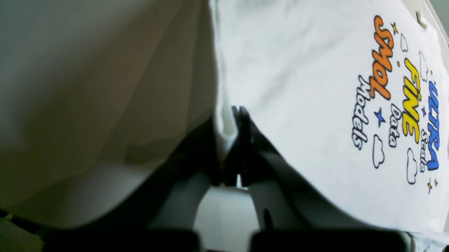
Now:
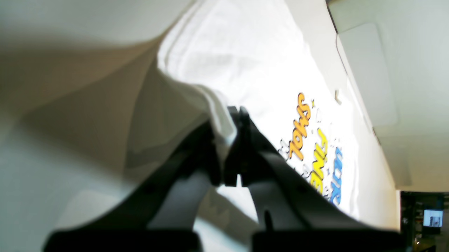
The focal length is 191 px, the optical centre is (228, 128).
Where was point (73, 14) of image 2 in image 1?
out of view
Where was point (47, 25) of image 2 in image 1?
out of view
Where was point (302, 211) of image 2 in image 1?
on the gripper
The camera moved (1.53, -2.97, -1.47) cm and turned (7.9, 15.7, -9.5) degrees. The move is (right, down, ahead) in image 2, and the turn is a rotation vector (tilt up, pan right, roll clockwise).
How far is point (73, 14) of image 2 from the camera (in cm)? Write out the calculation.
In image 1: out of view, so can't triangulate
Depth ≈ 14.2 cm
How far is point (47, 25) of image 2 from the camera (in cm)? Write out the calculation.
In image 1: out of view, so can't triangulate
Depth ≈ 13.2 cm
